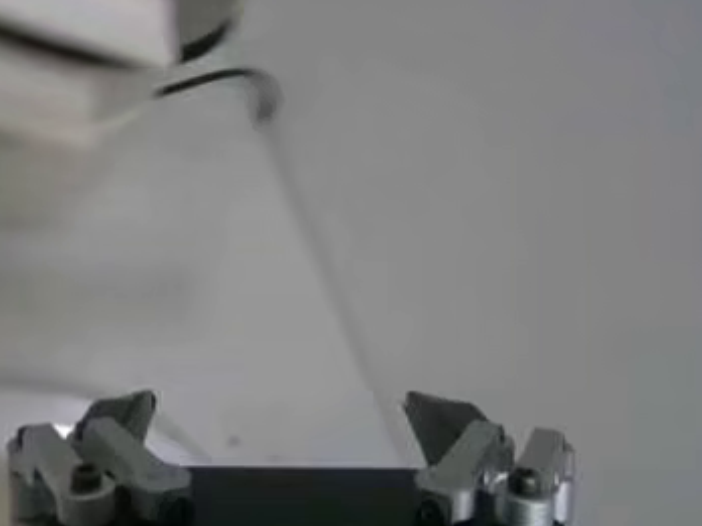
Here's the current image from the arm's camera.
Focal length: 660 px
Q: I need to know which of the spot at pixel (194,140) and the spot at pixel (392,524) is farther from the camera.
A: the spot at pixel (194,140)
Q: Is the spot at pixel (279,357) further away from the camera than the spot at pixel (265,172)?
A: nope
Q: Could you estimate how far the spot at pixel (140,180) is from the camera?
A: 16.5 in
Q: How far off is the spot at pixel (543,71) from whoever took this picture?
A: 18.5 in
Q: So how far away from us is the spot at pixel (55,208) in this picture?
A: 14.4 in
